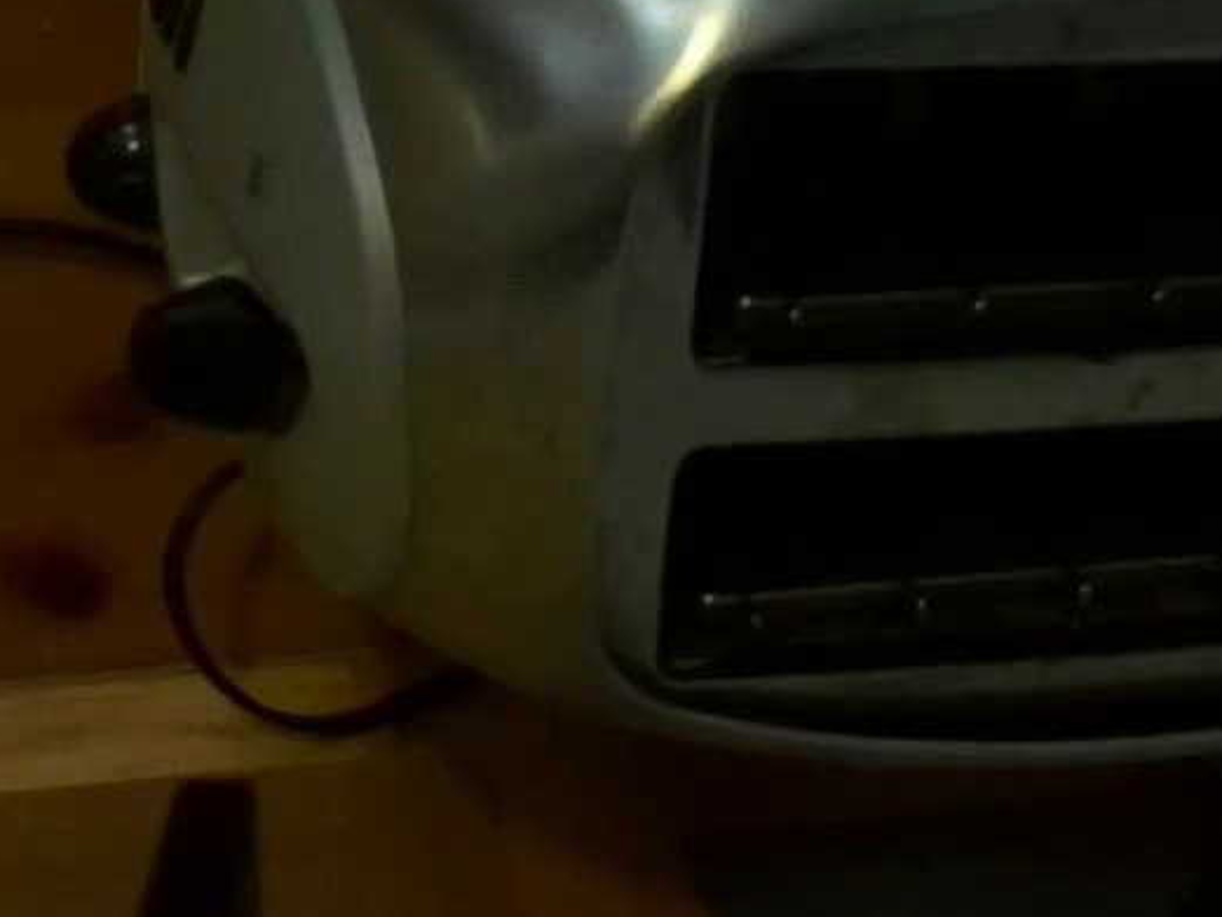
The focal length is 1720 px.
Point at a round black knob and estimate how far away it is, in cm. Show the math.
Pixel: (221, 371)
Edge pixels: (130, 355), (301, 355)
Size in the image = 301 − 130 = 171 px
Real size ≈ 2.5 cm
Distance from the camera = focal length × real size ÷ size in the image = 1720 × 2.5 ÷ 171 = 25.1 cm
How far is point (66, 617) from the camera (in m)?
0.460
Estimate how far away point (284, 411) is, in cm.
24.7
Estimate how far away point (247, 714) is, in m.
0.464
